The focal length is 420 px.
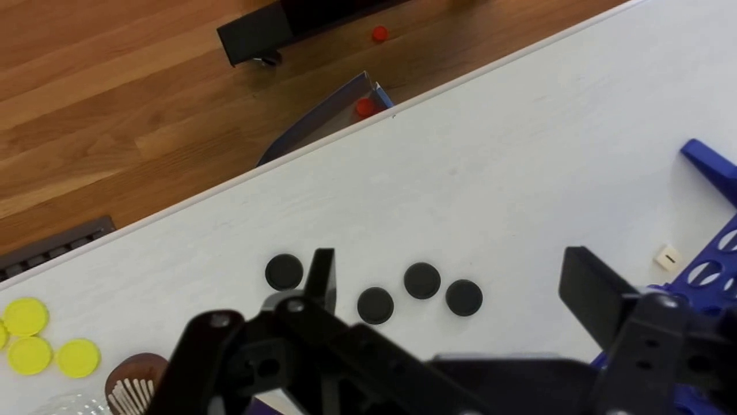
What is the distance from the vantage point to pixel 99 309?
35.2 cm

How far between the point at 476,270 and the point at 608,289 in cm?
24.0

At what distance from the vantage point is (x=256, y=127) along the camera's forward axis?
97.3 centimetres

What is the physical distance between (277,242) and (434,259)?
0.134 meters

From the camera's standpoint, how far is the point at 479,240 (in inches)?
14.30

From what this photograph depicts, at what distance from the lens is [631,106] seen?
0.360 m

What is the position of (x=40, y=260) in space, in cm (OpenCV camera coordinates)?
(-78.0, 11.9, 99.3)

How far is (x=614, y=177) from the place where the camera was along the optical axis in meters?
0.363

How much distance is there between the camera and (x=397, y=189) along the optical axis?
0.357 meters

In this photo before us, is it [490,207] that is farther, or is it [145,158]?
[145,158]

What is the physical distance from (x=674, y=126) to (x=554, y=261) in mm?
154

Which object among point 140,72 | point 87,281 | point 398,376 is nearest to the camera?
point 398,376

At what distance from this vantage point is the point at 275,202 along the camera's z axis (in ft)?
1.157

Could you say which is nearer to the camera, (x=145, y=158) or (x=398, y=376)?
(x=398, y=376)

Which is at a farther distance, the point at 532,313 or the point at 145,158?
the point at 145,158

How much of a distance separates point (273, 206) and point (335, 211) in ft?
0.170

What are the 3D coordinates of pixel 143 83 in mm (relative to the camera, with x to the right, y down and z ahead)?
(-521, -288, 961)

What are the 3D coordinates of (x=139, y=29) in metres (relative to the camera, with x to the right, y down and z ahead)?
(-0.522, -0.406, 0.948)

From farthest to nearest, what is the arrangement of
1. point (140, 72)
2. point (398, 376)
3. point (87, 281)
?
point (140, 72)
point (87, 281)
point (398, 376)

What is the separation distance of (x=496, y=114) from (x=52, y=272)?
0.391m

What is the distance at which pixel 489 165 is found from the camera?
35.9 cm

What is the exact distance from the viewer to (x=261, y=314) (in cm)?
12.2
